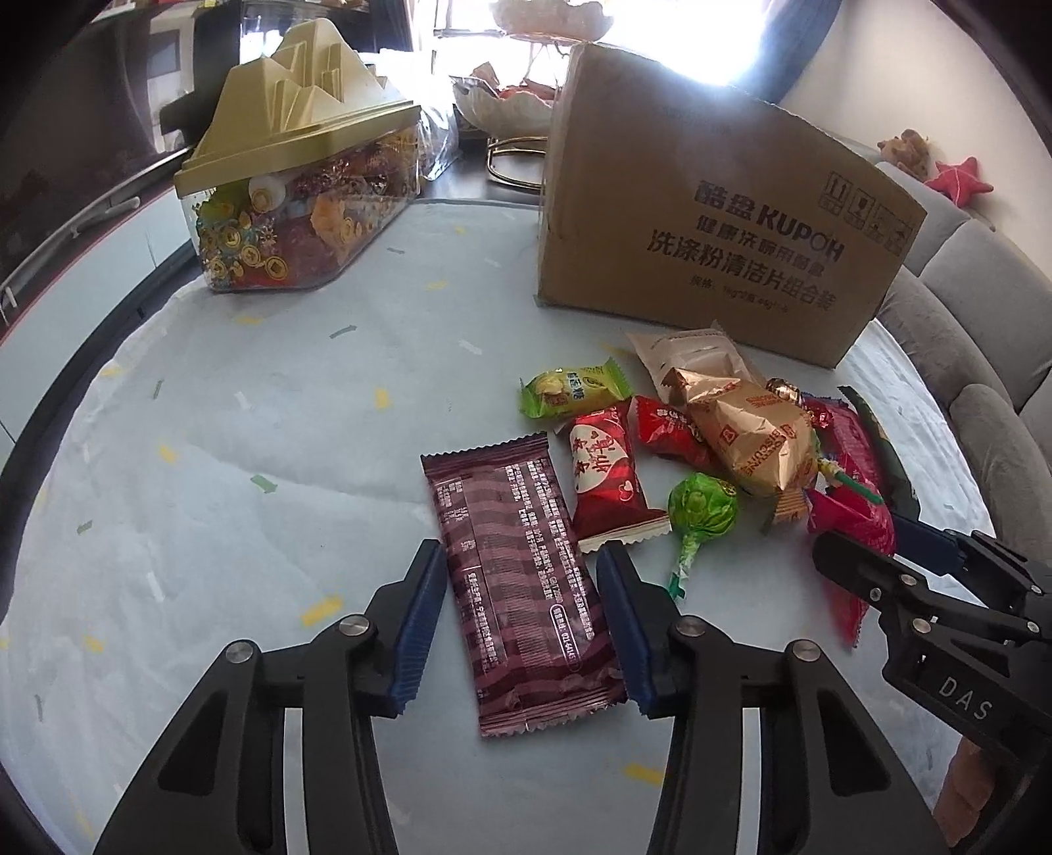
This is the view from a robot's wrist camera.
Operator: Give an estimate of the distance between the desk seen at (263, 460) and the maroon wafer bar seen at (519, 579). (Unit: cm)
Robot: ~11 cm
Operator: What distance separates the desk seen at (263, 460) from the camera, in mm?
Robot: ~138 mm
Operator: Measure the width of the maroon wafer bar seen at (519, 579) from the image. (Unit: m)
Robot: ~0.04 m
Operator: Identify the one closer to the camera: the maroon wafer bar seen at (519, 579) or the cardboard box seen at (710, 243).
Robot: the maroon wafer bar
